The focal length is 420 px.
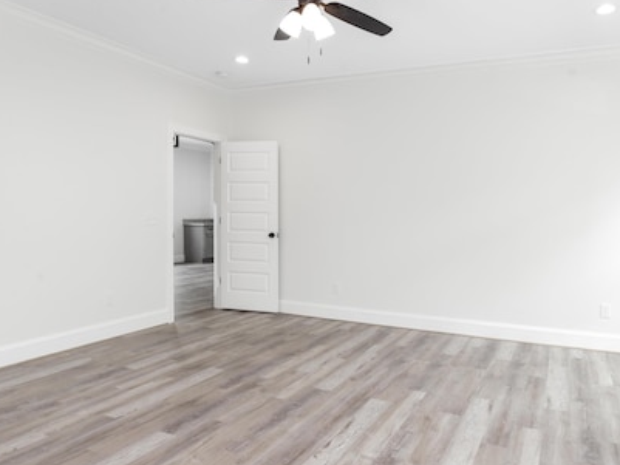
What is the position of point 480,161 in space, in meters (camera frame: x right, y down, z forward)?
(1.82, -0.76, 4.25)

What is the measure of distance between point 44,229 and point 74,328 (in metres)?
0.96

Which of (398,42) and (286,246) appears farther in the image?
(286,246)

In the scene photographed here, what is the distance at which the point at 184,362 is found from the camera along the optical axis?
3.89m

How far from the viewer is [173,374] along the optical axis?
11.8 ft

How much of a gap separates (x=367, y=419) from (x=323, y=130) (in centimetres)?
350

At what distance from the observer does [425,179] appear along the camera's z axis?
457cm

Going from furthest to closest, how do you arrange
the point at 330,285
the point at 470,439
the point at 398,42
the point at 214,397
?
the point at 330,285
the point at 398,42
the point at 214,397
the point at 470,439

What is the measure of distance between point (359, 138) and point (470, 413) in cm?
327

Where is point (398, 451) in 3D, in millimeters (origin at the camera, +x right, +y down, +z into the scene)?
(494, 1188, 2322)

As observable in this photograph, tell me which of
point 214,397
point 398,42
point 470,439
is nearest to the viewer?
point 470,439

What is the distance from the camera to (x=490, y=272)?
4.23 m

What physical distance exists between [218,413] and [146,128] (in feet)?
10.7

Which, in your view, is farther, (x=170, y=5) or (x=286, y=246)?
(x=286, y=246)

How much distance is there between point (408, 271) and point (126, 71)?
12.1ft

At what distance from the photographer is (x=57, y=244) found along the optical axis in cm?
423

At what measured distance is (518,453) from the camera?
7.25ft

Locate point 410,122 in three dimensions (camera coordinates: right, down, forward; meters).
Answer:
(1.16, -1.25, 4.64)

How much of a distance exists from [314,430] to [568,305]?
9.30 feet

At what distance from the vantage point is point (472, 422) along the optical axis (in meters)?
2.57

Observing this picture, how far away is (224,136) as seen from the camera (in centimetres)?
587

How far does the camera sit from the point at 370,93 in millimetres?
4861

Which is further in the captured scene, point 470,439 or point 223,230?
point 223,230
